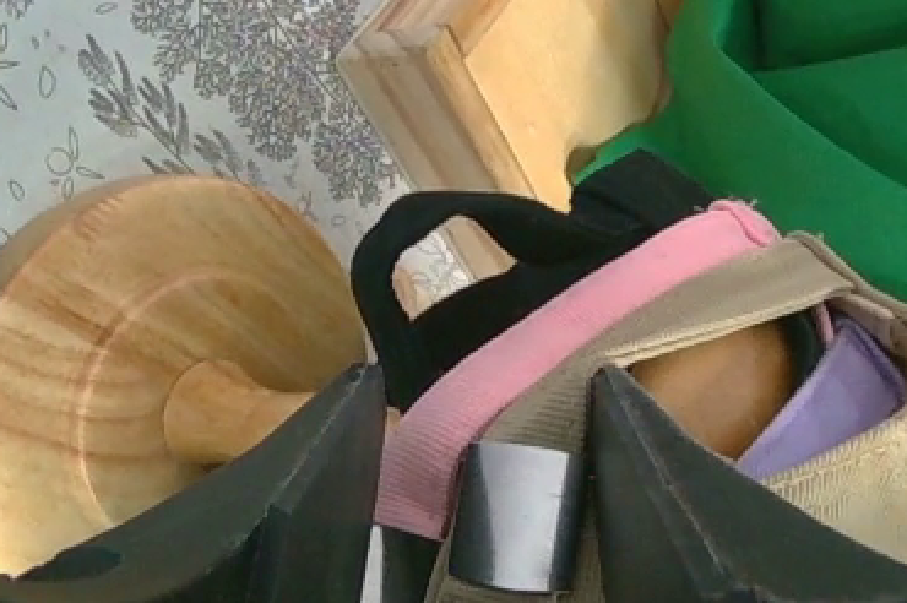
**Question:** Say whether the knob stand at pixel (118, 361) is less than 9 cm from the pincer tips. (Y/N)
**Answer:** N.

